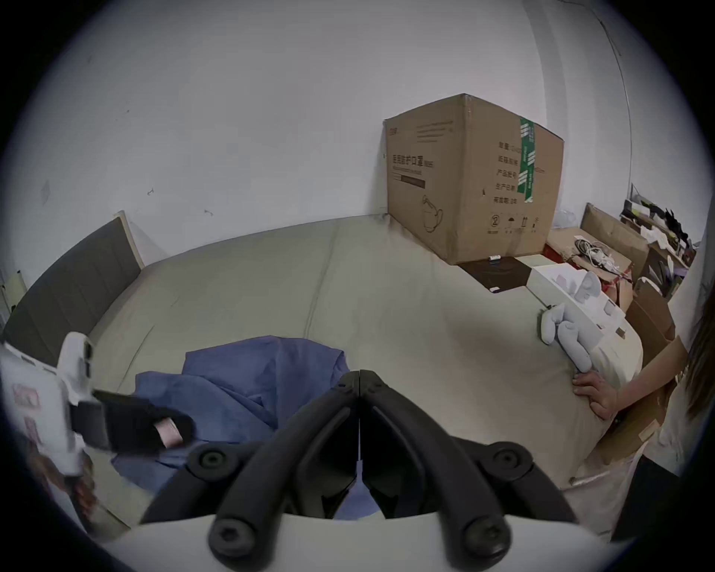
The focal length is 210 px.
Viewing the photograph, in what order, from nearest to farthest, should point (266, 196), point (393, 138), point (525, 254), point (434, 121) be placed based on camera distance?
point (434, 121)
point (525, 254)
point (393, 138)
point (266, 196)

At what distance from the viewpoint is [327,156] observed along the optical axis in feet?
2.860

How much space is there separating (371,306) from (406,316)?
0.272 ft

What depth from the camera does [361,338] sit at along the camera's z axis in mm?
393

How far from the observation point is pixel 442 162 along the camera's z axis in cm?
52.7

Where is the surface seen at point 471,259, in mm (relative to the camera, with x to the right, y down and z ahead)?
(364, -87, 611)

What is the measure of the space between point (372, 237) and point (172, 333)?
0.743 metres

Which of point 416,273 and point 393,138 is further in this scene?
point 393,138

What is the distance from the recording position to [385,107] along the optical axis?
77.2 cm

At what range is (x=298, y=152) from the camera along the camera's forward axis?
0.828 metres

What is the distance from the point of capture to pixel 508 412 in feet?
0.775

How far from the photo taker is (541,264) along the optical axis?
1.976 ft

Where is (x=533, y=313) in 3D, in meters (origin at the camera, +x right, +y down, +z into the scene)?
(0.439, 0.067, 0.406)

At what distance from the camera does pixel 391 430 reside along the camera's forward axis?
0.209ft

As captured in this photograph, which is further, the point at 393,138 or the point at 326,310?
the point at 393,138

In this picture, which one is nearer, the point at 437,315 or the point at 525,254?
the point at 437,315

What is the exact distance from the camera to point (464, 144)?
41.6 cm

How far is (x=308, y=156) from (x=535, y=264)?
3.471 feet

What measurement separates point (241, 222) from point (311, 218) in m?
0.369

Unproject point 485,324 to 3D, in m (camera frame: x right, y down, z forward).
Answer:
(0.276, 0.082, 0.398)

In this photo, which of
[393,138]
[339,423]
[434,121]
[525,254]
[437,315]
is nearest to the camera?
[339,423]

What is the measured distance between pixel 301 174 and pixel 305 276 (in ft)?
1.956

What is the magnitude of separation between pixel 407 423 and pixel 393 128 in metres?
1.042
